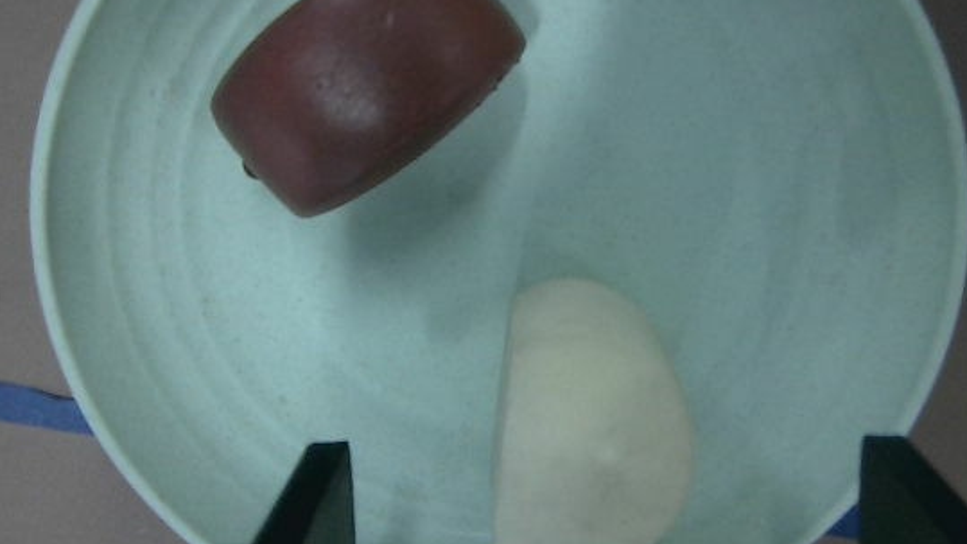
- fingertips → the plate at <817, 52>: 10.0 cm
